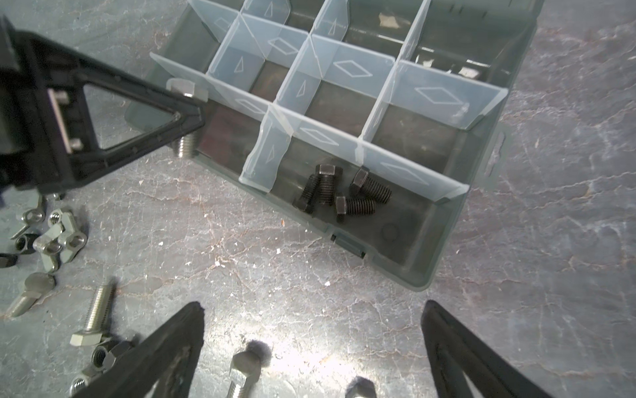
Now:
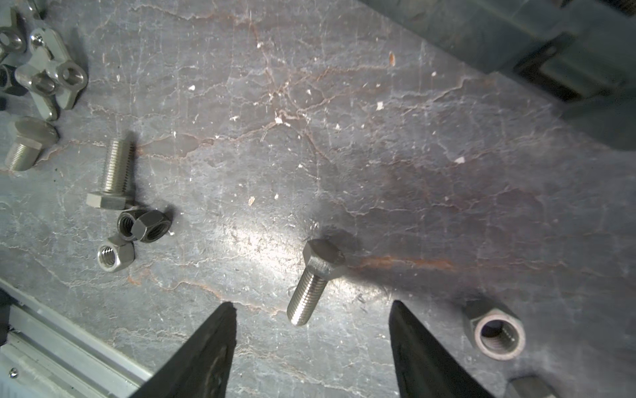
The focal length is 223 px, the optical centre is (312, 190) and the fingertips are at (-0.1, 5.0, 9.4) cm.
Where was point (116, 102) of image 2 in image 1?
[105, 255]
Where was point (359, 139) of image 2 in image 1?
[268, 273]
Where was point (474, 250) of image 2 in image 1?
[345, 347]
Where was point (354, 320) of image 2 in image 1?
out of view
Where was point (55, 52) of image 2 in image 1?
[66, 226]
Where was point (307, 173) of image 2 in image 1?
[236, 300]
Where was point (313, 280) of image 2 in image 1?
[237, 387]
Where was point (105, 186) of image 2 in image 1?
[87, 326]
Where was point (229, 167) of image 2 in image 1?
[183, 299]
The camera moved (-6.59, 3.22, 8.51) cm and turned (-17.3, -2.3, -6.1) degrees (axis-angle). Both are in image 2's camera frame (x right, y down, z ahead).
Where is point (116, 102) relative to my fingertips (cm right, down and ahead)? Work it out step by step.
In image 1: (105, 255)
Lens distortion: small, but non-square pixels can throw off triangulation
Depth ≈ 18.0 cm
Right of the camera ≈ -16.0 cm
Down from the camera ≈ -6.7 cm
Offset = (right, down, depth) - fingertips = (-16.0, -6.7, 18.0) - (-0.1, 5.0, 9.4) = (-15.9, -11.7, 8.6) cm
Between the fingers? no
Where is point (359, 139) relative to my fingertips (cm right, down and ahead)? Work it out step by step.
In image 1: (268, 273)
Lens distortion: small
Without the rotation = (268, 273) rotated by (17.3, 2.3, 6.1) degrees = (275, 198)
Disparity in x = 275 - 359 = -84 px
Pixels from centre = 275 - 312 = -37 px
Depth = (focal length * move right - pixels from centre * move ahead) / disparity = (223 * (-6.59) - (-37) * 8.51) / (-84) = (-1469.57 - (-314.87)) / (-84) = -1154.7 / (-84) = 13.7 cm
Right of the camera ≈ 2.9 cm
Down from the camera ≈ -3.0 cm
Offset = (right, down, depth) - fingertips = (2.9, -3.0, 13.7) - (-0.1, 5.0, 9.4) = (3.0, -8.0, 4.3) cm
Between the fingers? no
